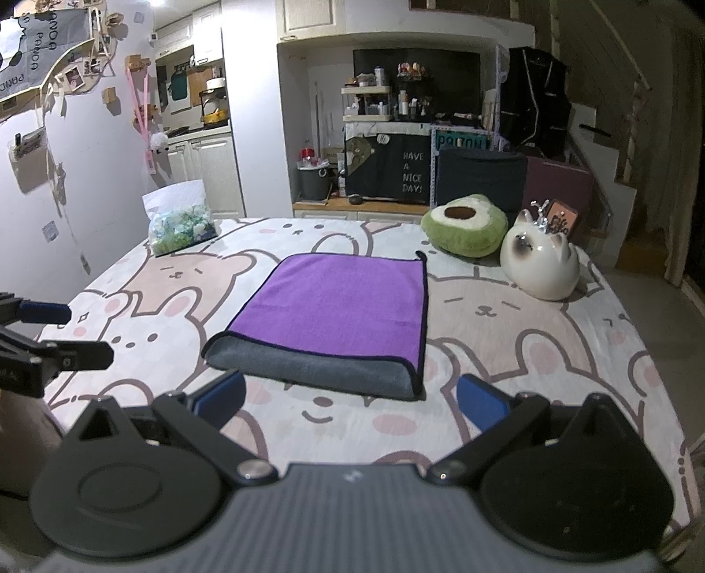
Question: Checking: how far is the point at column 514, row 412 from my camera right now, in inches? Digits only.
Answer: 3.0

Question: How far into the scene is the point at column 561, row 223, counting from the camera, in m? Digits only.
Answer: 0.490

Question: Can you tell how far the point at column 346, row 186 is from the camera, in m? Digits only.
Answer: 2.323

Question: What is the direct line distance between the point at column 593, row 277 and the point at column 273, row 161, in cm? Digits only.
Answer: 219.7

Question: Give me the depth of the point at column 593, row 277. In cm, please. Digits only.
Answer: 55.6

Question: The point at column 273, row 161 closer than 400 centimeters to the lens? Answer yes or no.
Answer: Yes

